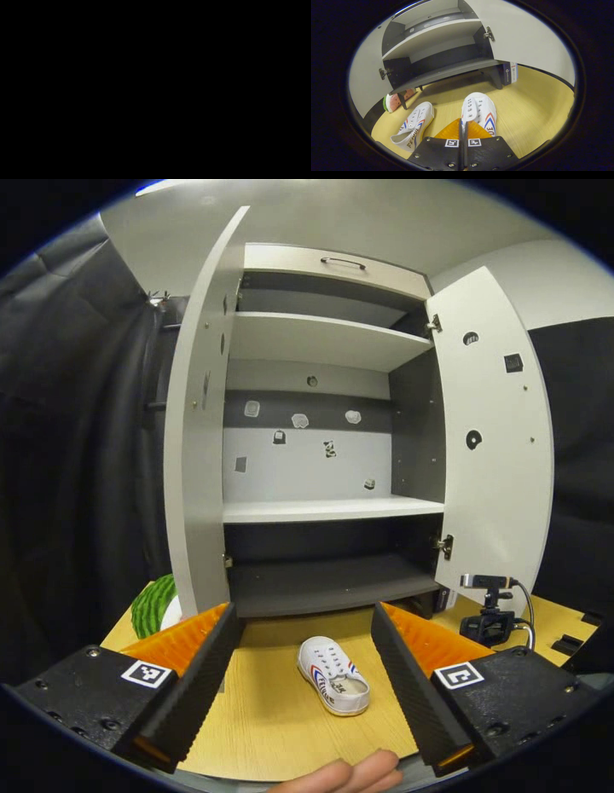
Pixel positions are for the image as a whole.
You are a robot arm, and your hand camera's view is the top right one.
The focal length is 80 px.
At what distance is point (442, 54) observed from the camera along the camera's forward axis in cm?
43.7

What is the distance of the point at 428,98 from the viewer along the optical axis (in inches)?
13.83

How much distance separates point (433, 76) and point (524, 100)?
29.8 centimetres

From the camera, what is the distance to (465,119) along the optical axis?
121 millimetres

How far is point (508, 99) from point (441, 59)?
450 millimetres

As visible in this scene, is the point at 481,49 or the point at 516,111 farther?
the point at 481,49

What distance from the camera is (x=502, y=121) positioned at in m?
0.141

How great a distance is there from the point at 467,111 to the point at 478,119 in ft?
0.094

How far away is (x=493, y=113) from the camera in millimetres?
140

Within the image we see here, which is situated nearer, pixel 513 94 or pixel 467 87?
pixel 513 94

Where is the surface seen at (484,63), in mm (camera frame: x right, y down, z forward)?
(64, -79, 205)

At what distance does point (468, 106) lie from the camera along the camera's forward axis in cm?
15.8

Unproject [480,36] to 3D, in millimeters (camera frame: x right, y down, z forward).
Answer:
(82, -276, 280)

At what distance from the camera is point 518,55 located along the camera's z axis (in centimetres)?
11.1

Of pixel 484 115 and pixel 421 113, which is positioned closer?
pixel 484 115

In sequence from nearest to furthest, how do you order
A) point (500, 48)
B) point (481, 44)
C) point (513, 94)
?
point (500, 48)
point (513, 94)
point (481, 44)

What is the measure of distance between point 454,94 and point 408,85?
192mm

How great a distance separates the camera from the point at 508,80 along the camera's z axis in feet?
0.873

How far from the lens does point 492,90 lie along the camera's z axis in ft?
0.890

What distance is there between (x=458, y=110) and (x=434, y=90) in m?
0.268

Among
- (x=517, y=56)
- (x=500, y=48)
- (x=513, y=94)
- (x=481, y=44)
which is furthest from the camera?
(x=481, y=44)

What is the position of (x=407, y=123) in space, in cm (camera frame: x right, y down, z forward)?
(-14.9, 11.1, 14.1)

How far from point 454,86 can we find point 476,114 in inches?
11.28
